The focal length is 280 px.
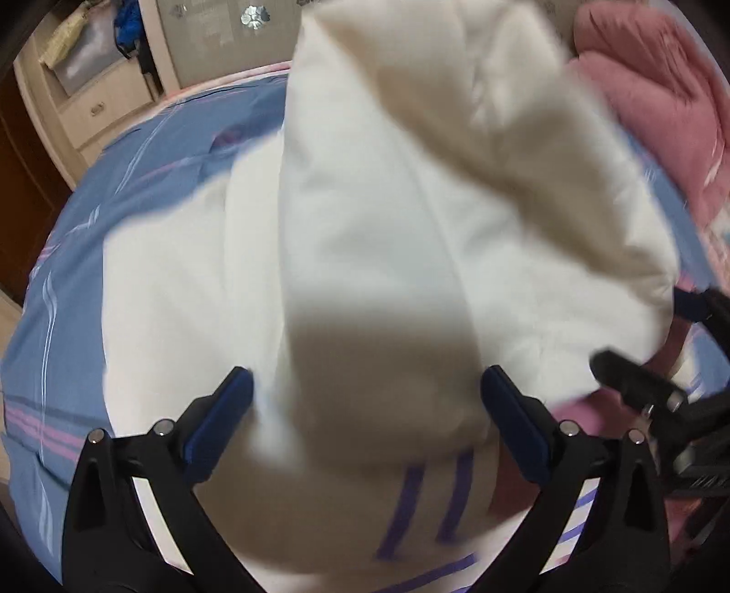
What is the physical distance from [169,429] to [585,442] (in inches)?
4.78

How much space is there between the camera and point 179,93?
20.83 inches

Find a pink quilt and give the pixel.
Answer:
[662, 101]

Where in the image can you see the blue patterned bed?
(114, 192)

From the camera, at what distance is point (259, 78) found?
1.591 feet

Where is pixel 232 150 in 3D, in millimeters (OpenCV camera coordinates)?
(-151, -158, 263)

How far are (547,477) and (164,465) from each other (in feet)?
0.324

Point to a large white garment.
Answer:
[365,237]

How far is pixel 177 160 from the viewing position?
11.50 inches

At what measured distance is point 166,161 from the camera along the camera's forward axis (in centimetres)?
30.0

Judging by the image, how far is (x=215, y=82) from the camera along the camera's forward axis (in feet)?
1.724

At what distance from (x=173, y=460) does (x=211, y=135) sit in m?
0.422

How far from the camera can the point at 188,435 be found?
0.061 m

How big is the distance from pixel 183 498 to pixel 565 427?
101mm

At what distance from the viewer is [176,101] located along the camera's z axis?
46.7cm

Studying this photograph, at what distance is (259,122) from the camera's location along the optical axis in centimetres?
31.2

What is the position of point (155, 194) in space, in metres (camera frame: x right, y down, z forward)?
(-0.229, -0.105, 0.229)
